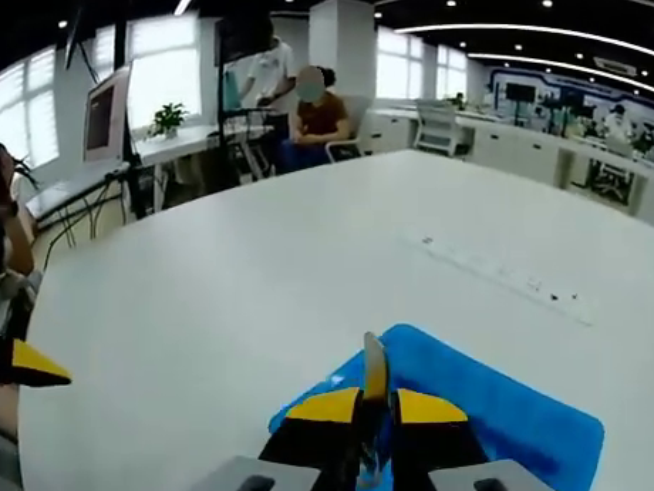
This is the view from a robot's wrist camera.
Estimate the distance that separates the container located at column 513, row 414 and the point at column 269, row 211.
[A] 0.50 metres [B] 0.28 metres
[A]
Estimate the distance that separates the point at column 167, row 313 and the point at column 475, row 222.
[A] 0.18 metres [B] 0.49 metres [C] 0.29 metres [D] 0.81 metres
[B]
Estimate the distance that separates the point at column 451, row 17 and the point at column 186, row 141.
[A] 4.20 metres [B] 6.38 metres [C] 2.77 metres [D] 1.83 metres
[A]
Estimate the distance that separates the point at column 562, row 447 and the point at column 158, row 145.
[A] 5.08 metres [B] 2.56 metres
[B]
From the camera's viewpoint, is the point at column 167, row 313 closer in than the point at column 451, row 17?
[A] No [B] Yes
[B]
